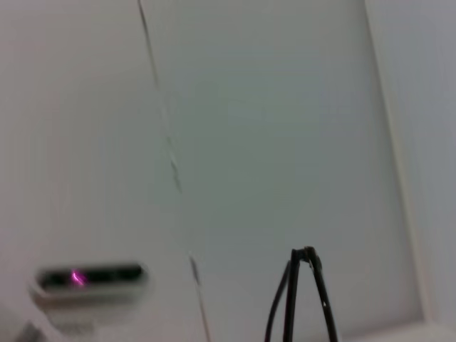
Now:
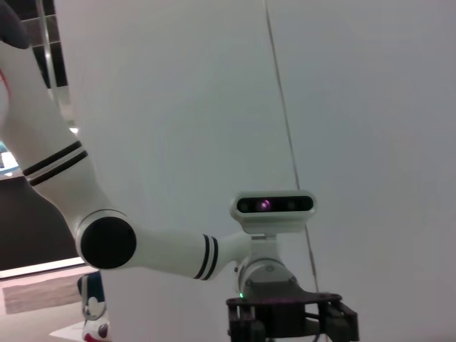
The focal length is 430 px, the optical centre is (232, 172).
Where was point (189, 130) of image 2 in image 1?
[47, 124]
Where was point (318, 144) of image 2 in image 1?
[199, 138]
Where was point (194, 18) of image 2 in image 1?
out of view
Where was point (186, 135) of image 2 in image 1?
[43, 131]
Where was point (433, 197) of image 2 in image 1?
[318, 190]
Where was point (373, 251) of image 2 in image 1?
[260, 250]
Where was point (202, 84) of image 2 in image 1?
[61, 71]
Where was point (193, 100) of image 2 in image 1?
[50, 89]
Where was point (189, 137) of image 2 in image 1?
[47, 134]
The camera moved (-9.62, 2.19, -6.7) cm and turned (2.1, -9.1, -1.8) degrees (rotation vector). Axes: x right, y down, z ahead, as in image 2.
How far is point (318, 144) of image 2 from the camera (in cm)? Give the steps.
Match in image 1: (199, 138)
Lens distortion: small
Without the rotation = (199, 138) rotated by (-2.1, 9.1, 1.8) degrees = (268, 154)
Disparity in x = 268 - 318 = -50 px
Pixels from centre = 268 - 232 = 36 px
Depth = (focal length × move right - pixels from centre × move ahead) / disparity = (430 × (-9.62) - 36 × (-6.7)) / (-50) = (-4136.6 - (-241.2)) / (-50) = -3895.4 / (-50) = 77.9 cm
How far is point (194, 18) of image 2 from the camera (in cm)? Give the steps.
Match in image 1: out of view, so can't triangulate
Depth by eye ≈ 78.0 cm
